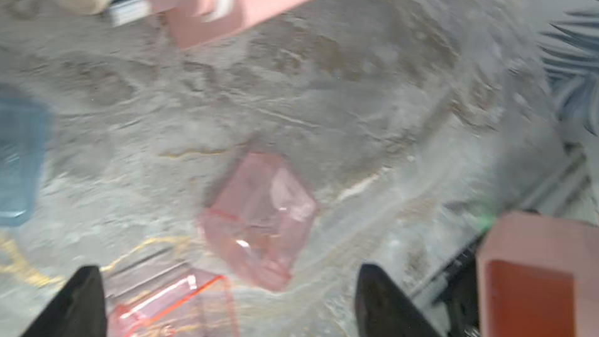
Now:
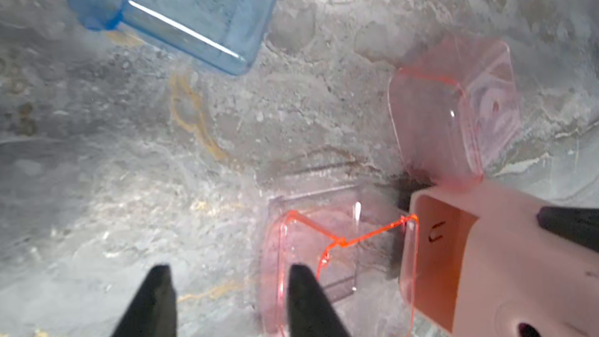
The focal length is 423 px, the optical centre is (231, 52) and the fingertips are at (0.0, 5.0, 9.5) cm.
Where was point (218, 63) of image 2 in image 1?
out of view
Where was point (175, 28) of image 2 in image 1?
out of view
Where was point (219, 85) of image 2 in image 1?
[27, 227]
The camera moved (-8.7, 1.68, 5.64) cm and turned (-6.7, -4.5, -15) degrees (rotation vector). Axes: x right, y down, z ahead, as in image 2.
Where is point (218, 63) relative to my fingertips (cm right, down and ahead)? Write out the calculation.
Same point in image 1: out of view, so can't triangulate
Depth ≈ 12.6 cm
Right of the camera = (x - centre x) · depth / focal length = (218 - 231) · 12.6 / 423 = -0.4 cm
Down from the camera = (y - centre y) · depth / focal length = (63 - 52) · 12.6 / 423 = 0.3 cm
From the fingertips = (right, down, depth) - fingertips = (-0.4, 0.3, 12.6) - (0.0, 5.0, 9.5) = (-0.4, -4.7, 3.1) cm
If I closed now, would that point be between the fingertips? no
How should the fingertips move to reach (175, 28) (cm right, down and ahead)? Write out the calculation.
Same point in image 1: out of view, so can't triangulate
Depth ≈ 11.6 cm
Right of the camera = (x - centre x) · depth / focal length = (175 - 231) · 11.6 / 423 = -1.5 cm
Down from the camera = (y - centre y) · depth / focal length = (28 - 52) · 11.6 / 423 = -0.7 cm
From the fingertips = (right, down, depth) - fingertips = (-1.5, -0.7, 11.6) - (0.0, 5.0, 9.5) = (-1.5, -5.7, 2.1) cm
If I closed now, would that point be between the fingertips? no
